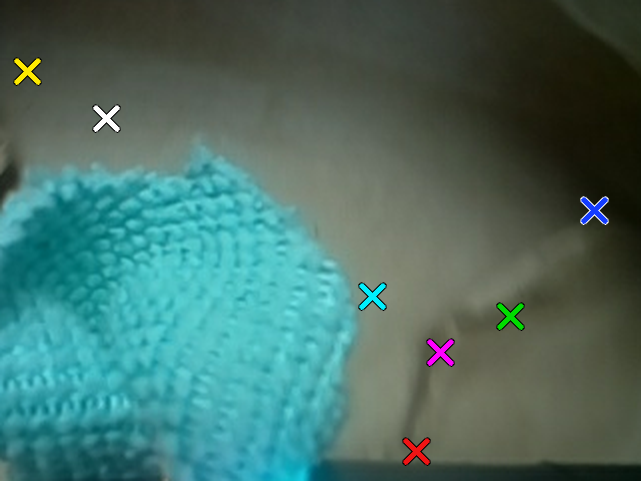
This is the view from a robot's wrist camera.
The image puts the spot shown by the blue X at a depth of 15.0 centimetres.
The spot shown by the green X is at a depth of 14.5 centimetres.
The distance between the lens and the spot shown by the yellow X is 13.4 centimetres.
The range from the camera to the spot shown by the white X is 13.7 centimetres.
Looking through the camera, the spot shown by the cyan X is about 14.1 centimetres away.
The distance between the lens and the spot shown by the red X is 13.7 centimetres.
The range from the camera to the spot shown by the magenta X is 14.1 centimetres.
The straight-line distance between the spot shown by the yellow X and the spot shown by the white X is 2.0 centimetres.
